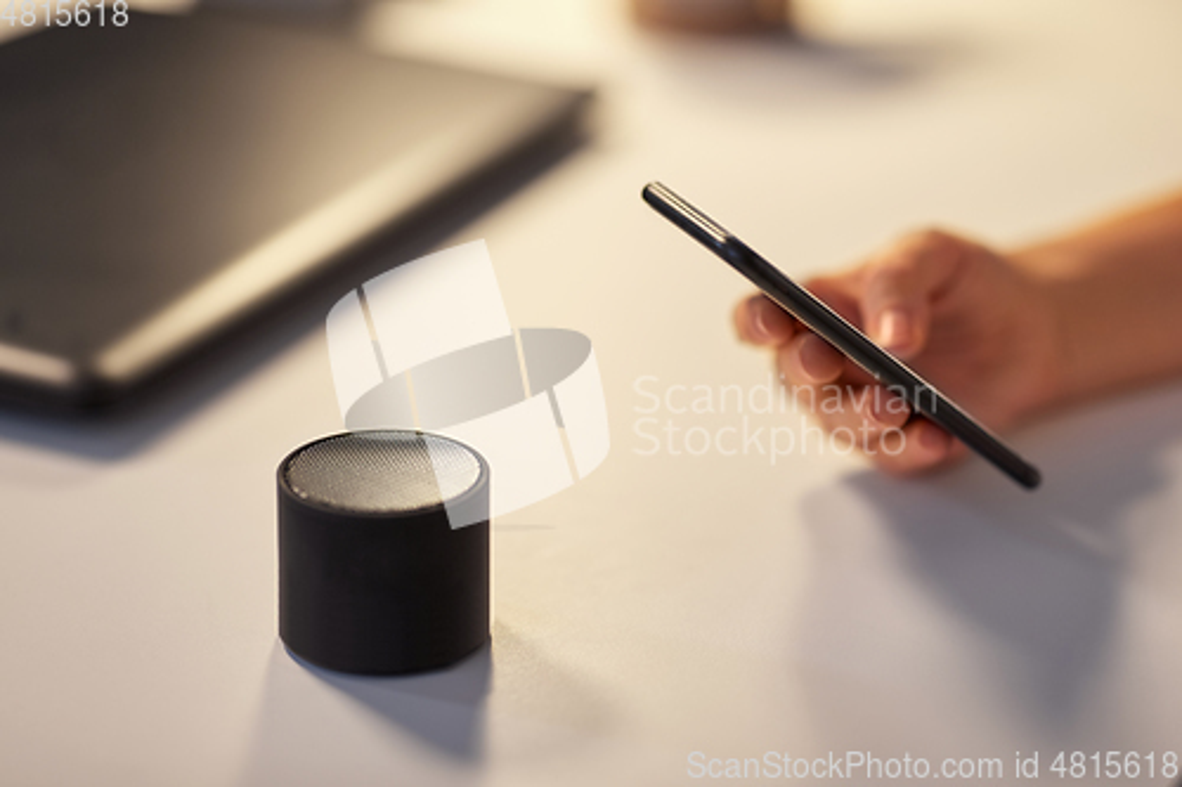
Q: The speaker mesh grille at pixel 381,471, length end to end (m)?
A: I'd put the speaker mesh grille at pixel 381,471 at 0.055 m.
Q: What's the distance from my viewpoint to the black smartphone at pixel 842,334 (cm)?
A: Looks like 60.3 cm.
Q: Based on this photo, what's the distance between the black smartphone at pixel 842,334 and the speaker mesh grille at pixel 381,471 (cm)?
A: Best guess: 14.2 cm.
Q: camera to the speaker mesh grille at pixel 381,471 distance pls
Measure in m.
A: Close to 0.580 m.
